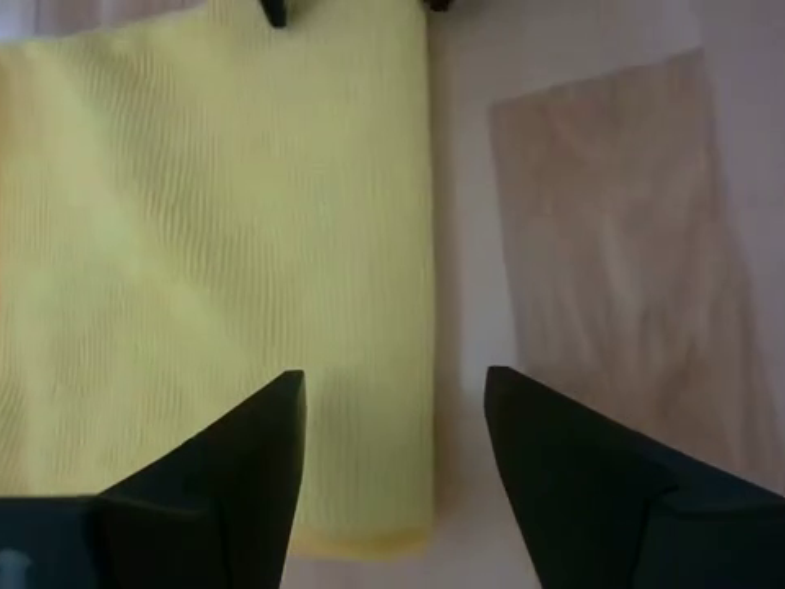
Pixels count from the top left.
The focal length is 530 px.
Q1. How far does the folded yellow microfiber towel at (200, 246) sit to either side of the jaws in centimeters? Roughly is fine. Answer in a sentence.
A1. I need to move sideways to line up with the folded yellow microfiber towel, and the move is 5 cm left.

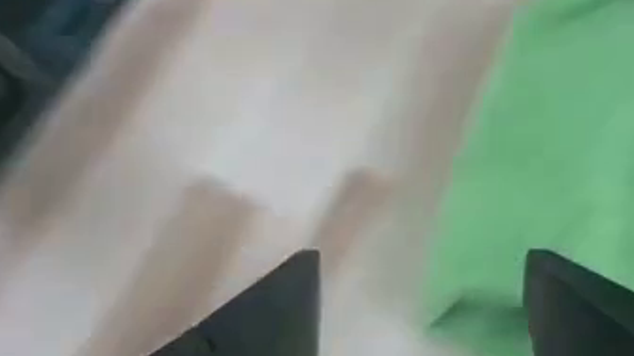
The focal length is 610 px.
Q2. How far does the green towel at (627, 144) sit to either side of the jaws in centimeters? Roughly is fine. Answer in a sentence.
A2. I need to move sideways to line up with the green towel, and the move is 8 cm right.

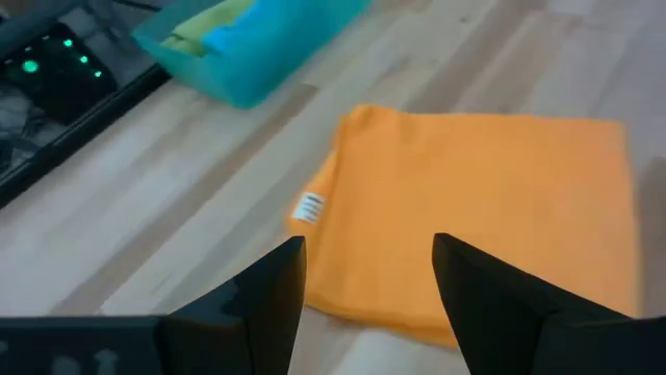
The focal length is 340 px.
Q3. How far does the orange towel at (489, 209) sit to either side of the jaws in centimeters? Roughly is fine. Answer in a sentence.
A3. I need to move sideways to line up with the orange towel at (489, 209), and the move is 8 cm right.

